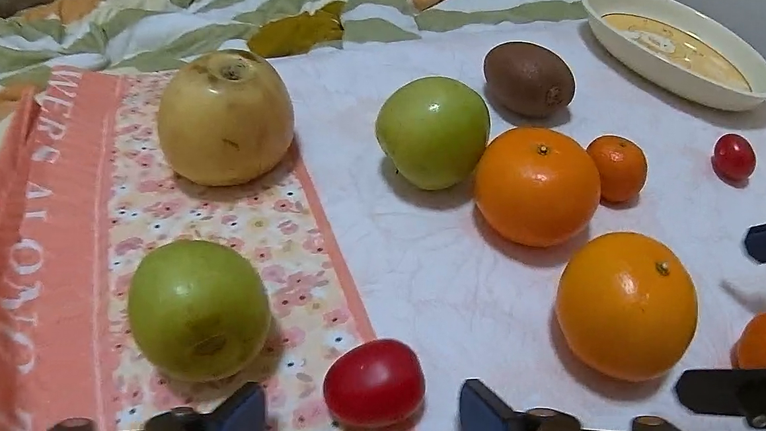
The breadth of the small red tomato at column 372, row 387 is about 3.4 cm.
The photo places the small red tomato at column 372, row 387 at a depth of 16.0 cm.
